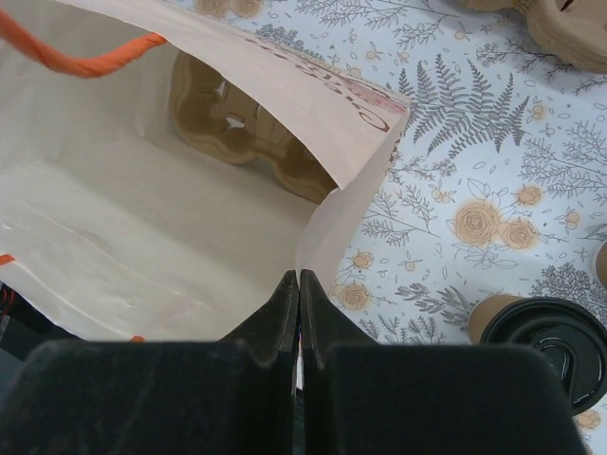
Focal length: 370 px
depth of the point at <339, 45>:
39 centimeters.
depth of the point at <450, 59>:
37 centimeters.
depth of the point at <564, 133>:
35 centimeters.
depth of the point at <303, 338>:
8 centimeters.
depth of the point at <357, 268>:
38 centimeters.
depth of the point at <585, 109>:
35 centimeters.
